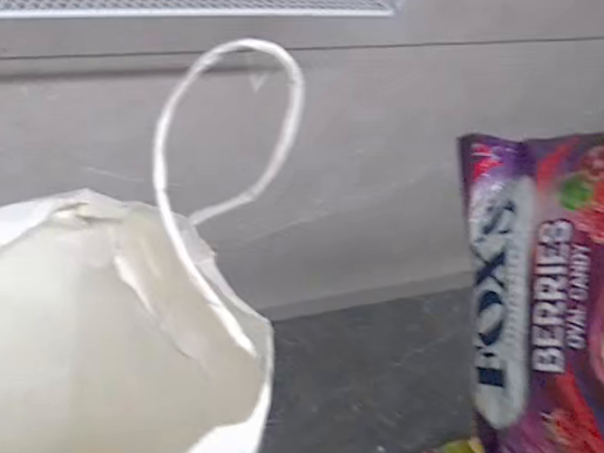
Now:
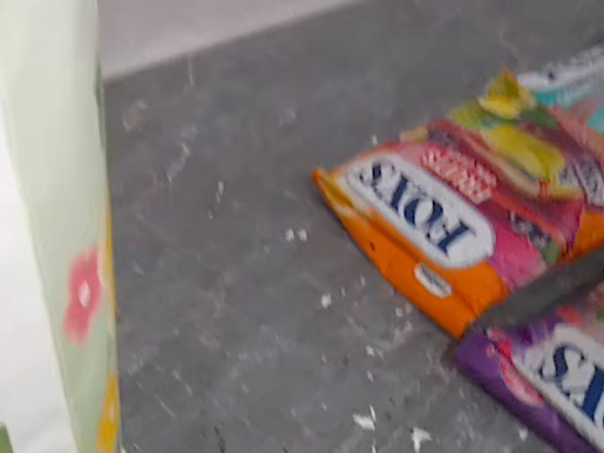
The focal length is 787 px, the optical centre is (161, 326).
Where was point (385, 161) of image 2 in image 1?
out of view
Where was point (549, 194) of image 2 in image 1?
out of view
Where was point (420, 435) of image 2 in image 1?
out of view
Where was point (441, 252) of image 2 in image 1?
out of view
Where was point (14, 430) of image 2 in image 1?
out of view
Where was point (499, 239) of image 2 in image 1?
out of view
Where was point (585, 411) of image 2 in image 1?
out of view
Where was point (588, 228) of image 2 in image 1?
out of view
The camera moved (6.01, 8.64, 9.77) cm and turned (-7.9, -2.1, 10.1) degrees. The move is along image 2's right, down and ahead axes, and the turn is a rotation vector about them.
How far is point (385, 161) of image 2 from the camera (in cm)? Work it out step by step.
In image 1: out of view, so can't triangulate
Depth ≈ 44.6 cm
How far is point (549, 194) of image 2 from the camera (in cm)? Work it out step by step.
In image 1: out of view, so can't triangulate
Depth ≈ 41.4 cm
